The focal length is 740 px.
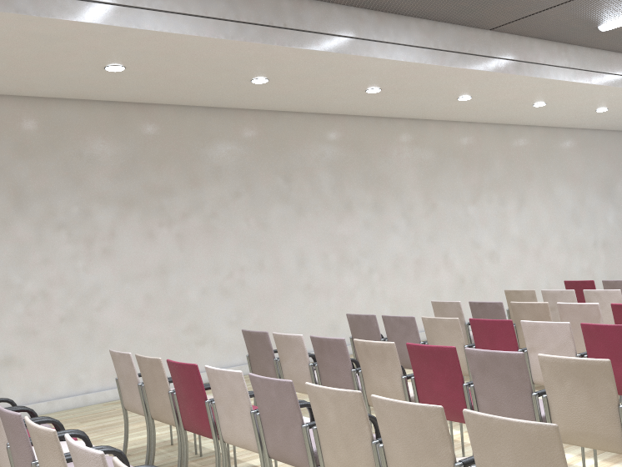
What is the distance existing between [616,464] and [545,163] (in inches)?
379

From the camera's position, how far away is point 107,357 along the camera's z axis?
8.66m

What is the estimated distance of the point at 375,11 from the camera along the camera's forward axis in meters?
7.72

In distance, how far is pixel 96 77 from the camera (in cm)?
766

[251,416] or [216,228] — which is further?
[216,228]

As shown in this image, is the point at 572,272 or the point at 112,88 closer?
the point at 112,88

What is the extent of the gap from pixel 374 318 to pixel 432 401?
2.28 meters

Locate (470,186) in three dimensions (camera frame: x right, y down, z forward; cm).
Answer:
(271, -80, 1247)

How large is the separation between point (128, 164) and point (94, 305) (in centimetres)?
172

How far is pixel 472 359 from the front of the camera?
14.8ft

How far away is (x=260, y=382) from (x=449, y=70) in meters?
5.49

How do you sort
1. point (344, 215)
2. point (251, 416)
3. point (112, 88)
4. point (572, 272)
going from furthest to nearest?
1. point (572, 272)
2. point (344, 215)
3. point (112, 88)
4. point (251, 416)

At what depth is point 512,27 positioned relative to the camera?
871cm

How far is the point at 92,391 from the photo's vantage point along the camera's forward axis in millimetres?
8528

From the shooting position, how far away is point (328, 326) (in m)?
10.5

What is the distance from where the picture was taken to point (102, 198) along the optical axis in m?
8.74

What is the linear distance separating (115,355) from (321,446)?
103 inches

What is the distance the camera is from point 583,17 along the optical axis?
8498 millimetres

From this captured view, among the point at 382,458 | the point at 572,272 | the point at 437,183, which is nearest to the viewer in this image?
the point at 382,458

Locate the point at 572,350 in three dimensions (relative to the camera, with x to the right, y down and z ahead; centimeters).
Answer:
(193, 86, 539)

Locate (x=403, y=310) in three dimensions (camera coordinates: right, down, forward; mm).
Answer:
(1427, 1193, 11396)

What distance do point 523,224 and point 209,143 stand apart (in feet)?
20.8

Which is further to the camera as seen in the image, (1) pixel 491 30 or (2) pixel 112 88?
(1) pixel 491 30
